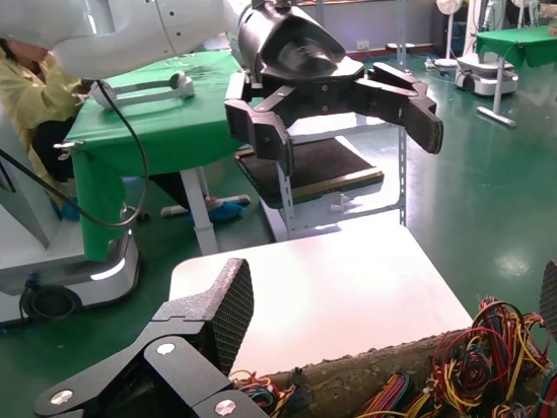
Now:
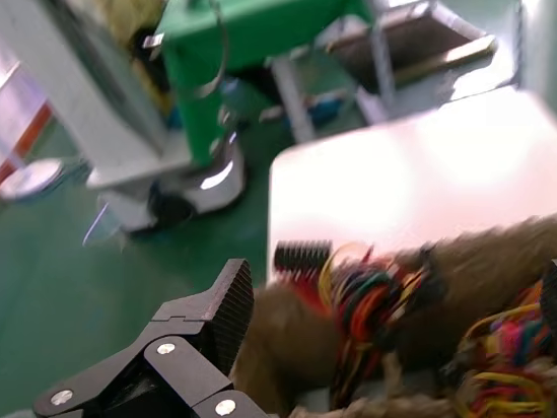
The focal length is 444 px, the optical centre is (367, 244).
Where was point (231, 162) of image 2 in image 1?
[126, 256]
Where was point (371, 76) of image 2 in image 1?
[275, 190]
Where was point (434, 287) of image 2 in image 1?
[301, 400]
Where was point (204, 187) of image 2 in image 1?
[93, 278]
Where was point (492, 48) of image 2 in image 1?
[380, 176]
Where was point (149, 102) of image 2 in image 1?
[42, 193]
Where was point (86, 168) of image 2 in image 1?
out of view
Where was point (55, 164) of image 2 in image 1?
out of view
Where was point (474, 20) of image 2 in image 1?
[369, 145]
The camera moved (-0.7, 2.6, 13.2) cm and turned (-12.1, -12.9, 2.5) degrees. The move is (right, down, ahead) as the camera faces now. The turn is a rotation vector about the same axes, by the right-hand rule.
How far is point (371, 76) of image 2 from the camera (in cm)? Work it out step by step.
In image 1: (275, 190)
Lens distortion: small
Corrected for the turn = (275, 190) rotated by (12.1, 12.9, -2.5) degrees = (370, 95)
Shift in y = 95 - 76 = 19 px
Pixels from centre = 95 - 244 = -149 px
Depth = (focal length · move down - pixels from centre · move ahead) / shift = (444 · 2.6 - (-149) · 13.2) / 19 = (1154.4 - (-1966.8)) / 19 = 3121.2 / 19 = 164.3 cm
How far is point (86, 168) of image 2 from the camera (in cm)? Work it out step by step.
In image 1: out of view, so can't triangulate
Estimated depth ≈ 268.7 cm
